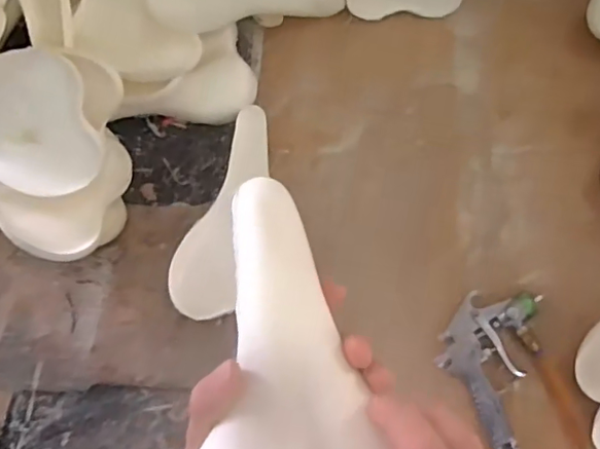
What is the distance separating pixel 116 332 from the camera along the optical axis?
0.744 m

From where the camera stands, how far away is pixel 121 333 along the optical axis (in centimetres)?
74.2

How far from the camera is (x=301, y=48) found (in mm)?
785

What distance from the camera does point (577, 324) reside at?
63.8cm

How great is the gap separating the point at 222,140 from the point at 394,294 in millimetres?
304

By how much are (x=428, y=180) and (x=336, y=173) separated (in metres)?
0.121

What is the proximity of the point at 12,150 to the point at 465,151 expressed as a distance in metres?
0.533

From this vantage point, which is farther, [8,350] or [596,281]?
[8,350]

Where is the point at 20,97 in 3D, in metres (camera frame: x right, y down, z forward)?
(-0.293, -0.139, 0.641)

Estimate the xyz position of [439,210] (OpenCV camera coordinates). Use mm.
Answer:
(179, -19, 709)

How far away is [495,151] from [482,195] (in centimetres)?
6.4

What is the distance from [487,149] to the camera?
719 mm

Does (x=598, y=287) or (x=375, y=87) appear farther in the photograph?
(x=375, y=87)

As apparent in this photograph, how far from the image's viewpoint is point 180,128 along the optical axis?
0.784 meters

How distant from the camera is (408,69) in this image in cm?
75.9

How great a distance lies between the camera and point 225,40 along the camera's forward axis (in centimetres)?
74.7

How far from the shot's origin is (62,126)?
2.158ft

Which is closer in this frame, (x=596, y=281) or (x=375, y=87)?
(x=596, y=281)

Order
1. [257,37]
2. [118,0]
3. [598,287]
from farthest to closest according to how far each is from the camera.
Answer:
[257,37], [118,0], [598,287]

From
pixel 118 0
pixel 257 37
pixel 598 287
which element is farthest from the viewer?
pixel 257 37

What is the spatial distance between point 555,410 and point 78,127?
611 millimetres

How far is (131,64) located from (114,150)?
11.1cm

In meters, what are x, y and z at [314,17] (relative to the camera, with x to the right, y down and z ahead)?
(0.021, -0.291, 0.780)
